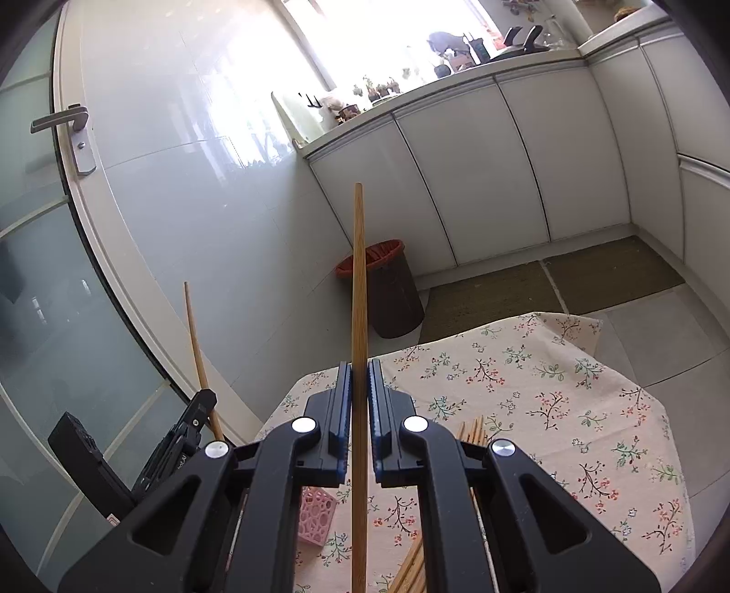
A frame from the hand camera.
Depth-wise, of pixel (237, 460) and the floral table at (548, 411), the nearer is pixel (237, 460).
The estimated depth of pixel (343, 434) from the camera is 3.1 inches.
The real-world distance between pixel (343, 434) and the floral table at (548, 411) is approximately 11.6 inches.
